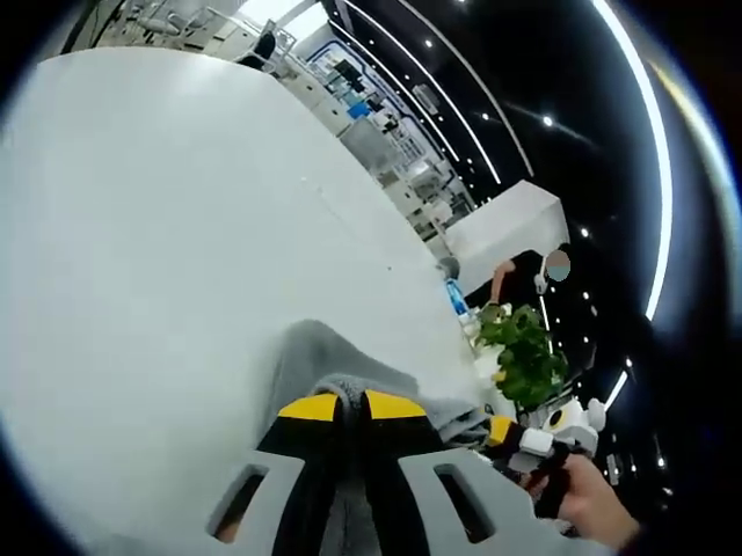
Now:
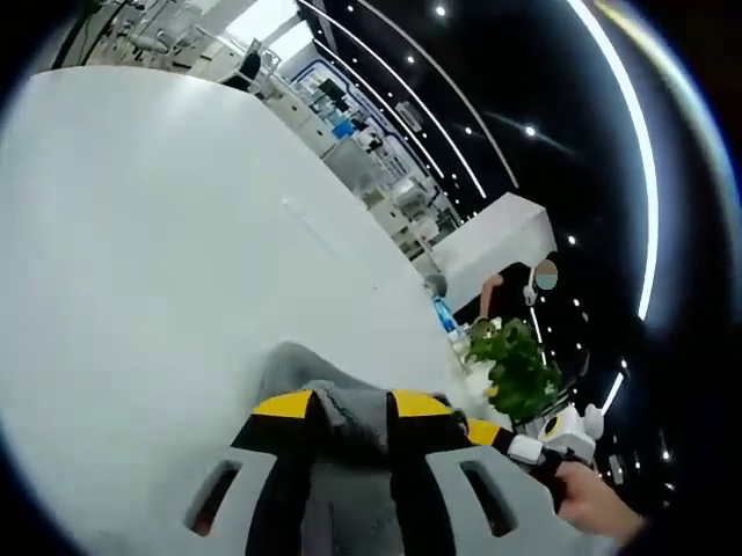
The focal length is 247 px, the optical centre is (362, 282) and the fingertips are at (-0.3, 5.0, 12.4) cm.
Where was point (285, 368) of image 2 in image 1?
[305, 349]
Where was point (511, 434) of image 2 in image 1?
[521, 427]
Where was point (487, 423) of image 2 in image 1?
[497, 416]
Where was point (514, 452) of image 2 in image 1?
[525, 445]
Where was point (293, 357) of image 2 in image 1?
[312, 335]
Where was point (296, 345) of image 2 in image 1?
[311, 321]
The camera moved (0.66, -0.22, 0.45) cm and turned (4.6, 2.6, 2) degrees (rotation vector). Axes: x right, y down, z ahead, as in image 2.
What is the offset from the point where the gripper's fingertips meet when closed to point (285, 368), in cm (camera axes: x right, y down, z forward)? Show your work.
Same point in image 1: (305, 349)
Lens distortion: small
With the camera's turn undone = (305, 349) rotated by (-4.6, -2.6, -2) degrees = (294, 374)
Shift in x = 294 - 285 = 9 px, too small to triangulate
Depth by eye ~ 18.3 cm
Right of the camera ~ -6.2 cm
Down from the camera ~ 6.9 cm
Offset = (right, down, depth) - fingertips = (-6.2, 6.9, 18.3) - (-0.3, 5.0, 12.4) = (-5.9, 1.9, 5.9) cm
Would closing now pinch that exact spot? no
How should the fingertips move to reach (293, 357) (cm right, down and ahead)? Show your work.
Same point in image 1: (312, 335)
Lens distortion: small
With the camera's turn undone = (312, 335) rotated by (-4.6, -2.6, -2) degrees = (301, 359)
Shift in x = 301 - 293 = 8 px, too small to triangulate
Depth by eye ~ 19.6 cm
Right of the camera ~ -5.8 cm
Down from the camera ~ 6.3 cm
Offset = (right, down, depth) - fingertips = (-5.8, 6.3, 19.6) - (-0.3, 5.0, 12.4) = (-5.5, 1.3, 7.2) cm
Would closing now pinch that exact spot? no
